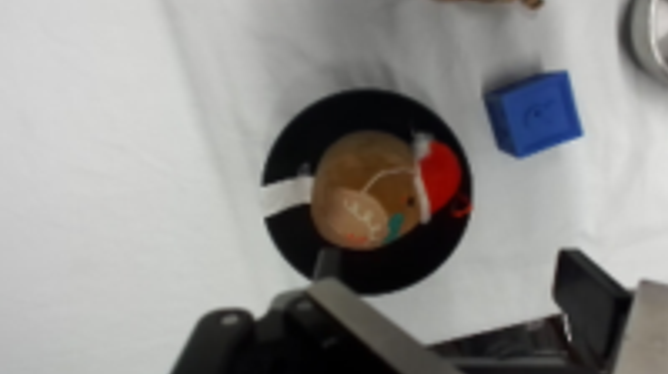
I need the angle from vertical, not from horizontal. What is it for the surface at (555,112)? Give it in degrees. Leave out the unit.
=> 88
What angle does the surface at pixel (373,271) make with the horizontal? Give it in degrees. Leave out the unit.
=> 61
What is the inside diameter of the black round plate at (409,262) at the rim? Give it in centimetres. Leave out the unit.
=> 16.3
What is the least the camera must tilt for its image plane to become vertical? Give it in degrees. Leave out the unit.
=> 76
